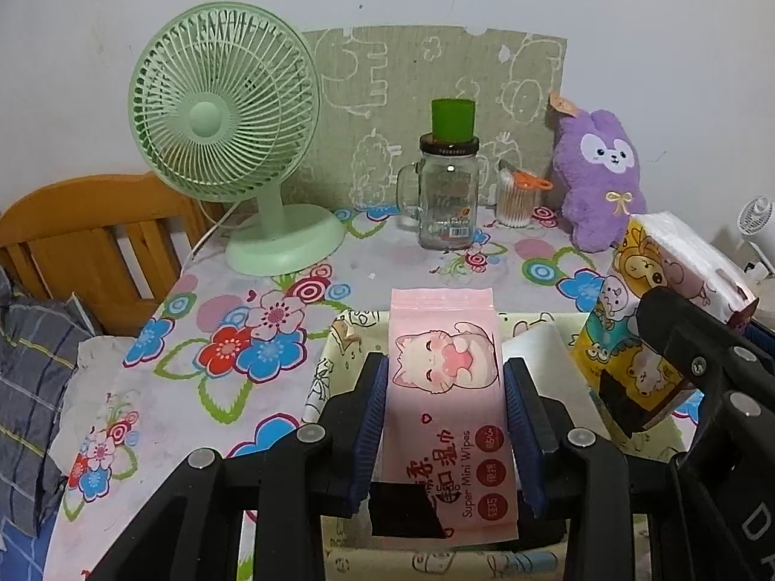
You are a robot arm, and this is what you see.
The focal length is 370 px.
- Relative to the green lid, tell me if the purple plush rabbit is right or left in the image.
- Right
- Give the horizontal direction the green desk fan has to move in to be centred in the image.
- Right
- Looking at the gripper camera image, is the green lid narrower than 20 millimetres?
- No
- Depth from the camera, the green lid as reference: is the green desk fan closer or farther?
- Closer
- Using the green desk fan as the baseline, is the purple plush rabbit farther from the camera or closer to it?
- Farther
